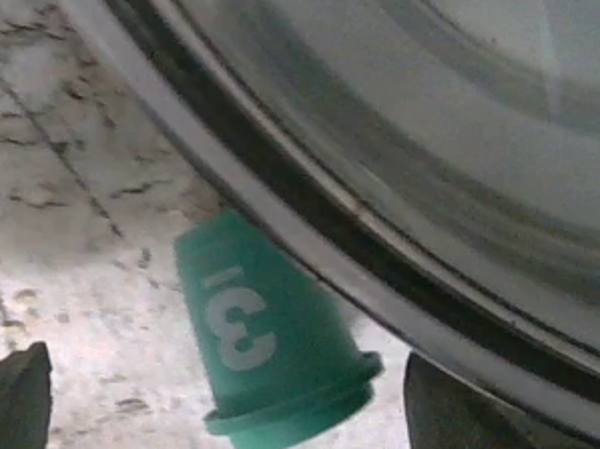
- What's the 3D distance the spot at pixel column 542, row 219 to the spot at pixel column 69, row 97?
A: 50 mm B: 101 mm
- B
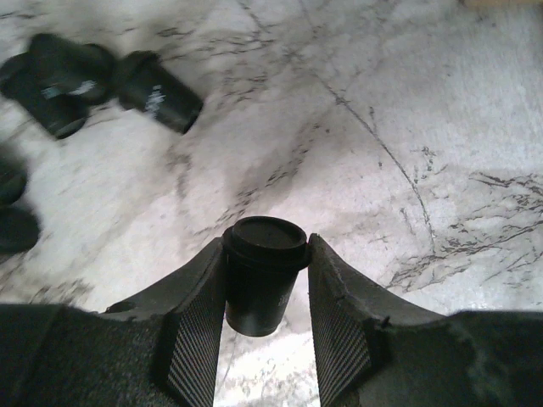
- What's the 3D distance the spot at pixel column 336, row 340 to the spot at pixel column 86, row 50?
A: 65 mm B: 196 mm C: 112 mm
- B
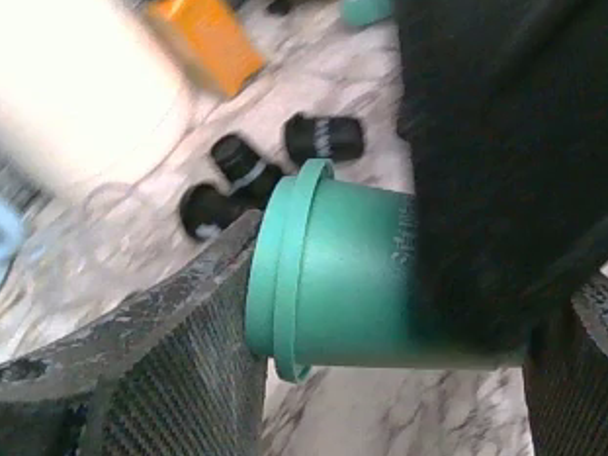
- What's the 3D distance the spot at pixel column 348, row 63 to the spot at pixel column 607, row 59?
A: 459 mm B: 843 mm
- A
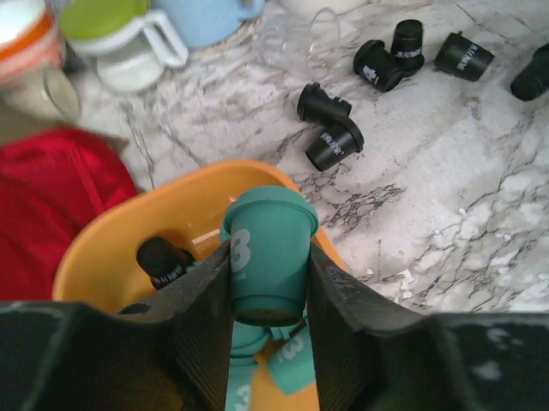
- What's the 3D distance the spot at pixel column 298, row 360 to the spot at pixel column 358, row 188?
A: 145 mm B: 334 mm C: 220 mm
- A
